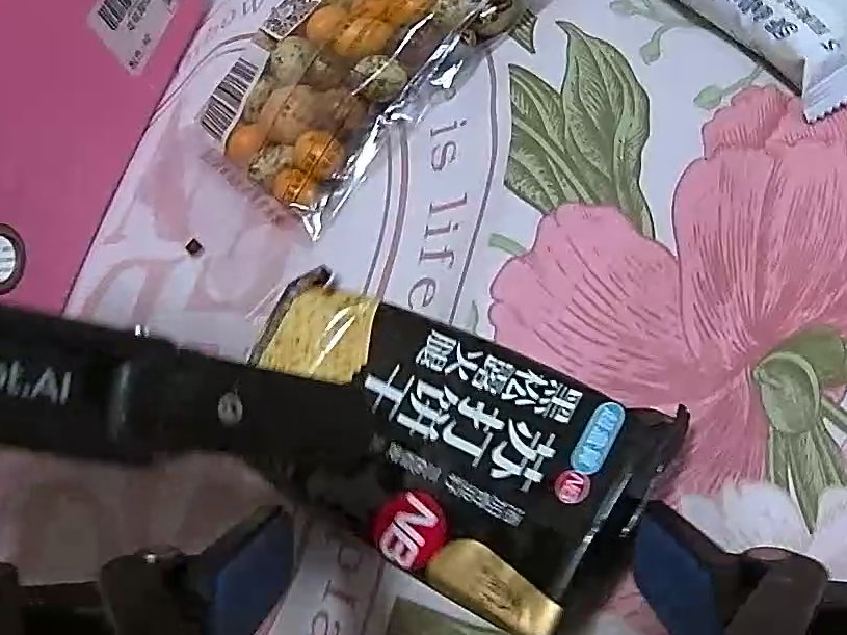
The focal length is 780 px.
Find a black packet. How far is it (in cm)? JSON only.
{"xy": [504, 479], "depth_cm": 15.1}
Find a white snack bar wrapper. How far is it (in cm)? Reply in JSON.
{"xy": [816, 33], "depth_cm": 18.2}
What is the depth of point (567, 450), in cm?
14.8
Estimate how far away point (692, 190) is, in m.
0.194
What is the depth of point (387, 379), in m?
0.171
